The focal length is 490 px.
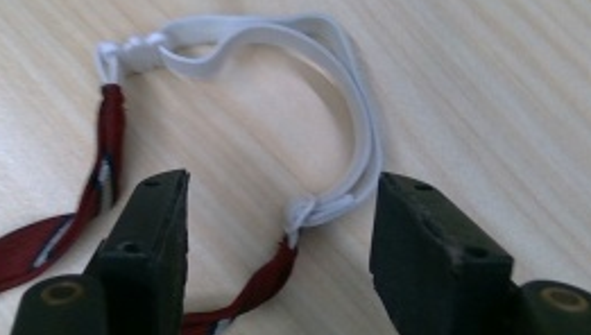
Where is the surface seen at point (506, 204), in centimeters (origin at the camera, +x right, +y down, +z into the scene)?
(5.8, 1.0, 14.5)

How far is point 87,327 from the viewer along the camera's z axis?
5.8 cm

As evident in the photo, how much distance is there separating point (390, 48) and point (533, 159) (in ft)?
0.17

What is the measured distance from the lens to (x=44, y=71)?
0.440 ft

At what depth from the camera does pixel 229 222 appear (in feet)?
0.45

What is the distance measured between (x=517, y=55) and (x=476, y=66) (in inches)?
0.48

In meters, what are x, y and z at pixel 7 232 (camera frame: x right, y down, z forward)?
(-0.081, 0.018, 0.130)

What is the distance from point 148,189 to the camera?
3.47 inches

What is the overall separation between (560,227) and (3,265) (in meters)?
0.15

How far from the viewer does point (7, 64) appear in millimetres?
133

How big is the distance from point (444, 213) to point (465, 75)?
7.4cm

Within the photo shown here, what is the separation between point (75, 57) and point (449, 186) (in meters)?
0.11

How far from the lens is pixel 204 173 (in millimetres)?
137

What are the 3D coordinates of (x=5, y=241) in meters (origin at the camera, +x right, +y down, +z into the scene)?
(-0.079, 0.020, 0.125)

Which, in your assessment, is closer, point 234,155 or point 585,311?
point 585,311

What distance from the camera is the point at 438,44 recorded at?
146mm

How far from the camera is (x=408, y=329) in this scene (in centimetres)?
8.8

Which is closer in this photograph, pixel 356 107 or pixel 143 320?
pixel 143 320

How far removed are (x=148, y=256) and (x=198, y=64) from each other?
7.9cm

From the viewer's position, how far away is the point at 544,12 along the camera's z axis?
15.0 centimetres
